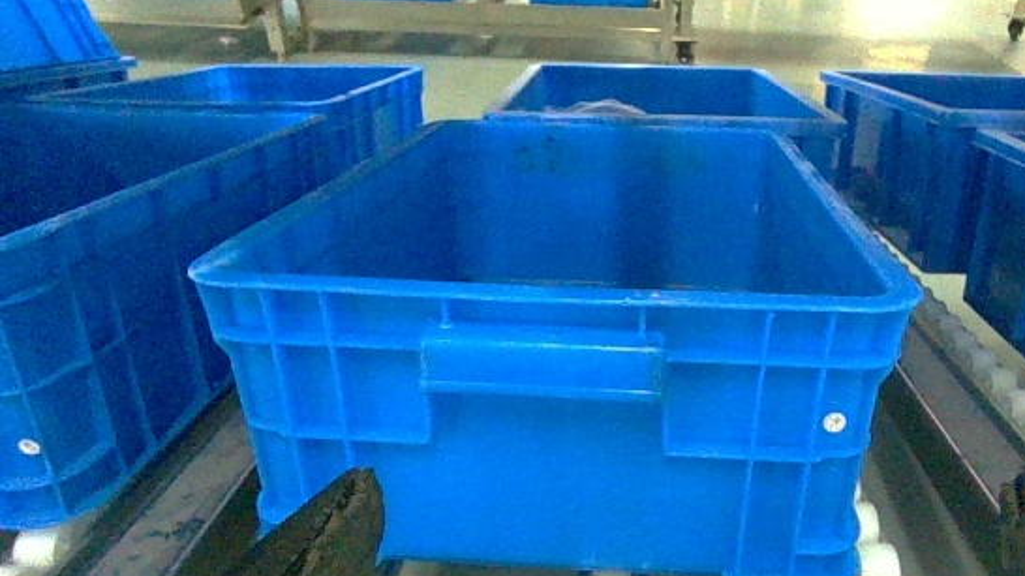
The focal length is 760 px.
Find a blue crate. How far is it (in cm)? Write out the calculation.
Location: (586, 334)
Opposite edges: (207, 309), (887, 373)
Span in the image = √((887 - 207)² + (373 - 309)²) = 683 px
Actual span ≈ 29.5 cm
Depth = focal length × actual span / span in the image = 760 × 29.5 / 683 = 32.8 cm
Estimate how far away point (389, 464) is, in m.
0.36
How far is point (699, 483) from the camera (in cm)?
35.1
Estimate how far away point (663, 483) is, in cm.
35.2
